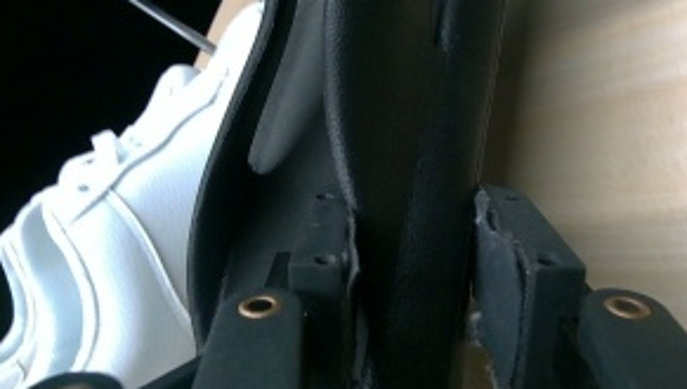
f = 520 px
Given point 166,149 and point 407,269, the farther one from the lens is point 166,149.
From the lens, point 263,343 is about 6 centimetres away.
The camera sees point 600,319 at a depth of 6 centimetres.
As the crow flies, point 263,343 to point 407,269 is 4 centimetres.
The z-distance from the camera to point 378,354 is 9 centimetres.
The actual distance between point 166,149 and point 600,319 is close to 19 centimetres.
